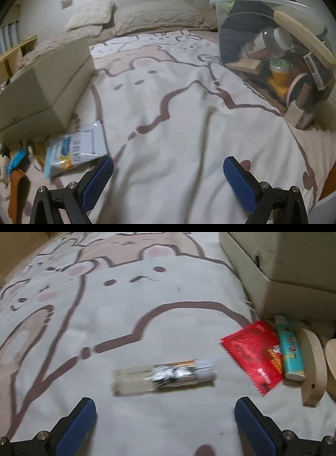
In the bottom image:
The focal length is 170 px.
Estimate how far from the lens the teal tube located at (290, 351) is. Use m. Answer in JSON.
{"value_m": 0.118}

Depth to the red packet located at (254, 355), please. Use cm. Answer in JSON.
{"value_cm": 13.1}

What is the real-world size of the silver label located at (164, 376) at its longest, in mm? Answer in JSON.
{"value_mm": 32}

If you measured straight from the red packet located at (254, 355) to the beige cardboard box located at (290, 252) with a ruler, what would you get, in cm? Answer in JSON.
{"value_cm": 10.0}

